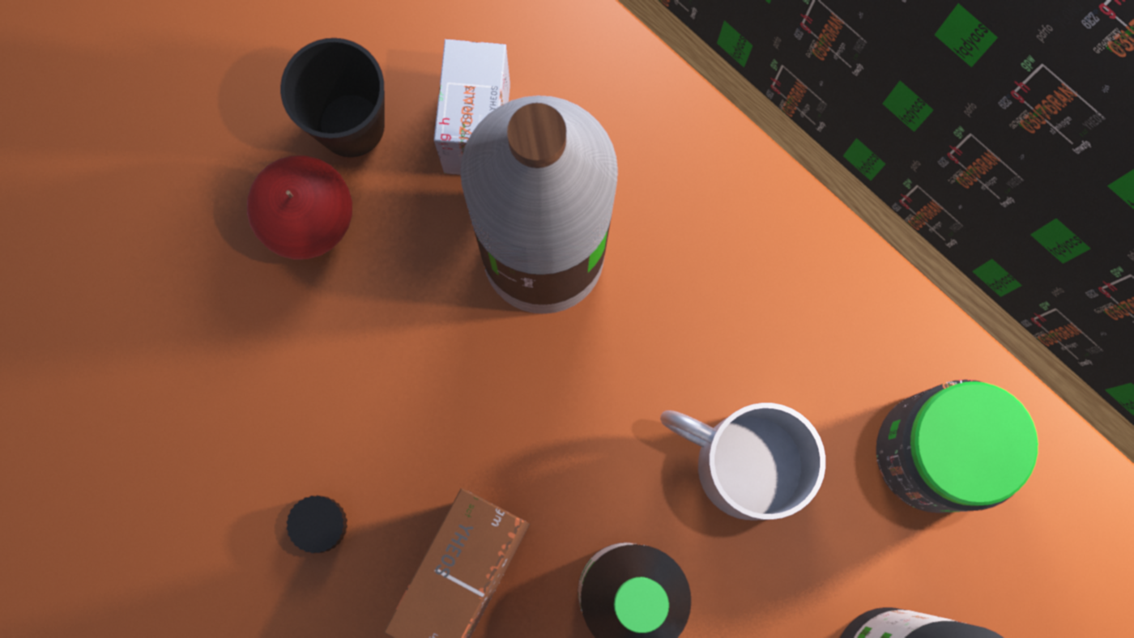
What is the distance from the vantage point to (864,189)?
1943 millimetres

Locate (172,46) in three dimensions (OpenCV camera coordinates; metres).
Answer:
(-0.292, -0.202, 1.029)

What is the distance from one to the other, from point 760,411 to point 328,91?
384 mm

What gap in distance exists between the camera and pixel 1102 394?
1892 millimetres

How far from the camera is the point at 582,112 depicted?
0.78 metres

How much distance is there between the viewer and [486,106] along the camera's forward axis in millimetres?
934

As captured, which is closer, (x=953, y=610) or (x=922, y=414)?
(x=922, y=414)

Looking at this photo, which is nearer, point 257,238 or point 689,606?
point 689,606

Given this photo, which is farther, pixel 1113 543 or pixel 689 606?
pixel 1113 543

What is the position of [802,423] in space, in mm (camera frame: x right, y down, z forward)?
(155, 69, 916)

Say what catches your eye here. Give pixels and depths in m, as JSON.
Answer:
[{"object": "jar", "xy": [957, 447], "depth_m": 0.885}, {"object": "cup", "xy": [336, 95], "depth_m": 1.016}]

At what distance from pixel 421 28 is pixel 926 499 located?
49.5 centimetres

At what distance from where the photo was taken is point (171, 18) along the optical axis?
1.03 meters

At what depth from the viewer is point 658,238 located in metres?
1.01

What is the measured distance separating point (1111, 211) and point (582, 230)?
2.946ft

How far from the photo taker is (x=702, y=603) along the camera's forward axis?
0.97 metres

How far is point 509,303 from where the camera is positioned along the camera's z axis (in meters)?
1.00

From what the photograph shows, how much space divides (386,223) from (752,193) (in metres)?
0.27
